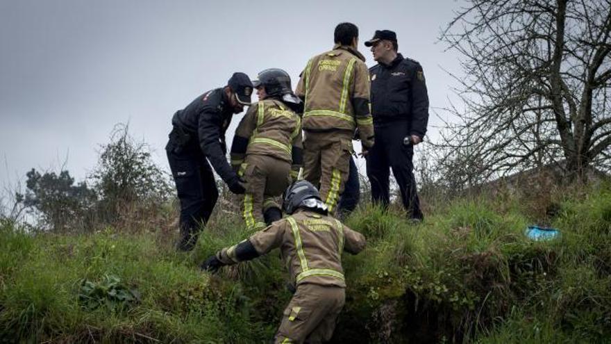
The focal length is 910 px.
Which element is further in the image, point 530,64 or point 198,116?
point 530,64

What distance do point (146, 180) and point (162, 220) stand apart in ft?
11.8

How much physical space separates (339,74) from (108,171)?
18.2 feet

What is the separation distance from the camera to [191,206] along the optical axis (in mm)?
9805

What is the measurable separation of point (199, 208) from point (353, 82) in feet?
7.23

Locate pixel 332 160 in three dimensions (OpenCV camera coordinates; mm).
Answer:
(294, -122, 10008)

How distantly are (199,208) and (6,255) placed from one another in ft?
6.80

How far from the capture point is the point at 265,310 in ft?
30.3

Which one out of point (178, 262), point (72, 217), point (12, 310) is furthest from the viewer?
point (72, 217)

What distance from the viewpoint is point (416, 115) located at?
35.0 ft

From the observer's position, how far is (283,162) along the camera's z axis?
9.78 metres

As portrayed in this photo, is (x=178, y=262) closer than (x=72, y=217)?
Yes

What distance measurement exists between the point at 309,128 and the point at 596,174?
4.86 metres

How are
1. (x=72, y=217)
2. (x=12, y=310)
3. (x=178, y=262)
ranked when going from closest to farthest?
(x=12, y=310) < (x=178, y=262) < (x=72, y=217)

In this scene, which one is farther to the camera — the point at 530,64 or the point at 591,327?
the point at 530,64

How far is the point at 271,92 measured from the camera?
1005cm

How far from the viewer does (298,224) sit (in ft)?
27.6

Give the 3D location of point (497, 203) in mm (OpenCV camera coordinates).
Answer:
(2396, 399, 11352)

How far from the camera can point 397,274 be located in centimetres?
935

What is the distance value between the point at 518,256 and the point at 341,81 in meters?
2.69

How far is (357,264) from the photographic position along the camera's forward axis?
31.4 feet

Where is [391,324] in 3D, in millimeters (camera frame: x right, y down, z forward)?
(858, 1517, 9031)

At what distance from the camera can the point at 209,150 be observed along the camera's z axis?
9.41 meters
